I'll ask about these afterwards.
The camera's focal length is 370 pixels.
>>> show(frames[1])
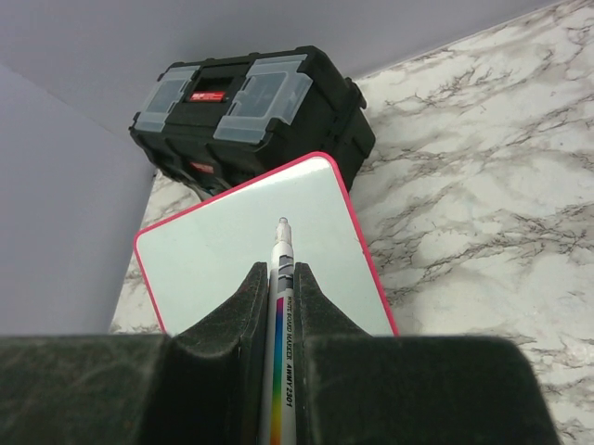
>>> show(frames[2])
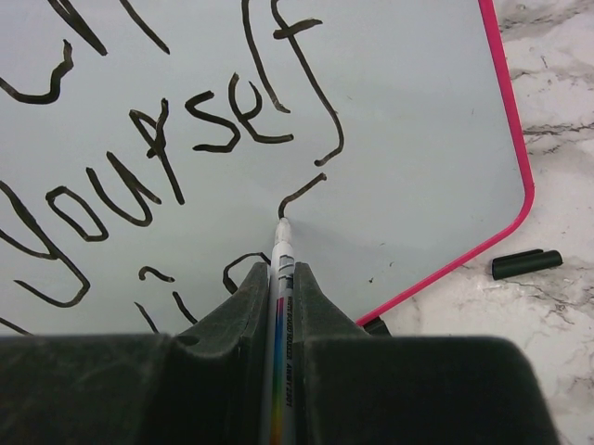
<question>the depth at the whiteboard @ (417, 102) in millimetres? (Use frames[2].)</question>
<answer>172</answer>
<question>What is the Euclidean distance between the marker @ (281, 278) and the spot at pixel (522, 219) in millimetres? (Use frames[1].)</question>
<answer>424</answer>
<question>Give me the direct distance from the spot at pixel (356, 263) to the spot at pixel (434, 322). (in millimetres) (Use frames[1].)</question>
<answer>138</answer>
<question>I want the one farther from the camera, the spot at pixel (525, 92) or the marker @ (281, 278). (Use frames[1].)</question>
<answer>spot at pixel (525, 92)</answer>
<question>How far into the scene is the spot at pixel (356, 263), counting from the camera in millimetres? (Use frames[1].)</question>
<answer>415</answer>
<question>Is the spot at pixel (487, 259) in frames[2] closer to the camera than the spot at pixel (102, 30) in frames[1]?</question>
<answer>Yes</answer>
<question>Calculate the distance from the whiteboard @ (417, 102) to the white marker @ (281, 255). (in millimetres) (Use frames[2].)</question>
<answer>97</answer>
